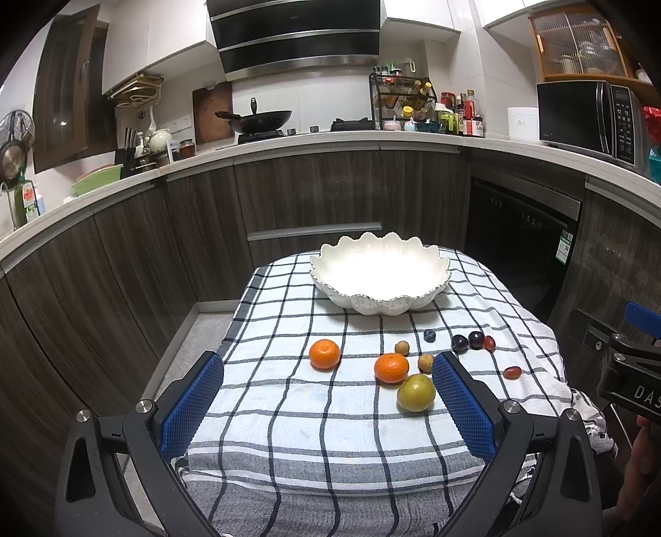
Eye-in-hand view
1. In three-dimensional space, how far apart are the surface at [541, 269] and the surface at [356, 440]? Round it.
Estimated: 0.71 m.
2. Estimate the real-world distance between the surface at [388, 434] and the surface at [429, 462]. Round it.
Close to 0.06 m.
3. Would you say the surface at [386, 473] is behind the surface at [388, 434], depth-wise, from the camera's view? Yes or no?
No
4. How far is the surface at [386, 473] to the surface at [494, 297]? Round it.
About 0.41 m.
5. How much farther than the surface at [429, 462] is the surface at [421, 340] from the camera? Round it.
0.18 m.
